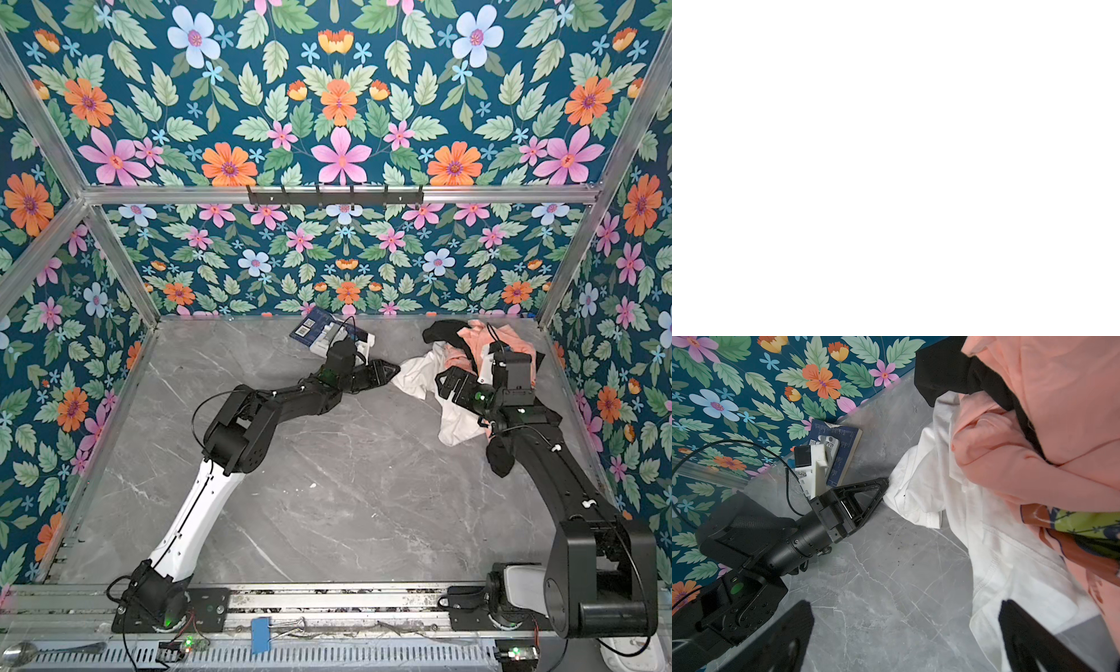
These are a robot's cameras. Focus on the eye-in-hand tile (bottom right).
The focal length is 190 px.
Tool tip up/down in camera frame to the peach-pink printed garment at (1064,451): up
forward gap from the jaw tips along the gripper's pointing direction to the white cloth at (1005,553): 8.4 centimetres
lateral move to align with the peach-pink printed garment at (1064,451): 11.9 centimetres right
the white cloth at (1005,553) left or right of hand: right
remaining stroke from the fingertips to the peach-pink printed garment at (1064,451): 7.9 centimetres
